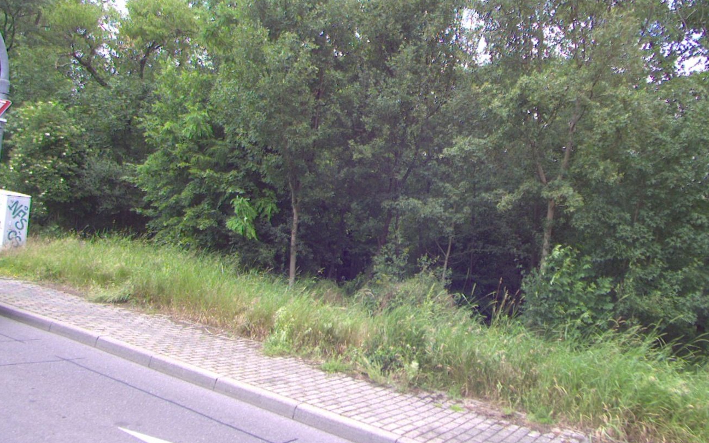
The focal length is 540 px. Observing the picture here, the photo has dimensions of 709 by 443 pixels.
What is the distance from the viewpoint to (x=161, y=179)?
601 inches

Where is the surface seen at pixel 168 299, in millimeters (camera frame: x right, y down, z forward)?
(-2773, 1135, 8270)

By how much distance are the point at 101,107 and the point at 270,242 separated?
7.92 metres

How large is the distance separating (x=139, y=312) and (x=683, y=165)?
343 inches

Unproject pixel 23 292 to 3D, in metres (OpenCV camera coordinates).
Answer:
(-5.22, 1.09, 8.92)

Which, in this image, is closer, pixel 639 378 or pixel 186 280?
pixel 639 378

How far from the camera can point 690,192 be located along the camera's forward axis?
8.94 meters

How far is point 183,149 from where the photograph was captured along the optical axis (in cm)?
1395

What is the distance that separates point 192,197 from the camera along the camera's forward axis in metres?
13.8

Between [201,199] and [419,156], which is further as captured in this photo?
[201,199]

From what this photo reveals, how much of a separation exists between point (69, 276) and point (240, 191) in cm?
437

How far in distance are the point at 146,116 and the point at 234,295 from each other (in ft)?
40.4

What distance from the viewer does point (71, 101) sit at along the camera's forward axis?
62.0 feet

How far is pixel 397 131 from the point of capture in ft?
39.0

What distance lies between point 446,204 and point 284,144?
12.8ft

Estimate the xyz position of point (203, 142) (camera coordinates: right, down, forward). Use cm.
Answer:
(-389, -195, 1443)

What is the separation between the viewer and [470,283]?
16.6 meters

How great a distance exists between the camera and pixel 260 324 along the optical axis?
23.2 feet

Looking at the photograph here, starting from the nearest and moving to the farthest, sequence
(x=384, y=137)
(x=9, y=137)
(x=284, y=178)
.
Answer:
(x=384, y=137) → (x=284, y=178) → (x=9, y=137)

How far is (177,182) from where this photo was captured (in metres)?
16.6

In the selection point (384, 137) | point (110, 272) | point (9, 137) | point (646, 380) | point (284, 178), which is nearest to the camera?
point (646, 380)

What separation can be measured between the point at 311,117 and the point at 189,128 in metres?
3.54

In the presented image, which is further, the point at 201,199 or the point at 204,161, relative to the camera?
the point at 201,199
